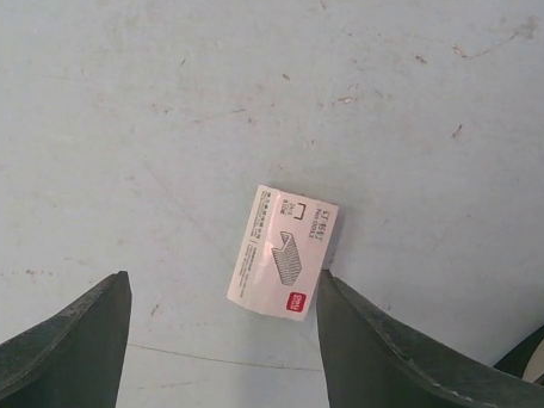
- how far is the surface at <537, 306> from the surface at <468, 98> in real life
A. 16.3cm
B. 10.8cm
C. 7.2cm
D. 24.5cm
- B
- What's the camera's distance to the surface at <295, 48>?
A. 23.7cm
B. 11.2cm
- A
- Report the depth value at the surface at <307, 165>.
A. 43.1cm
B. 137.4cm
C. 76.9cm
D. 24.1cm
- D
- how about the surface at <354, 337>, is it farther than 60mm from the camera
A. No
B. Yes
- B
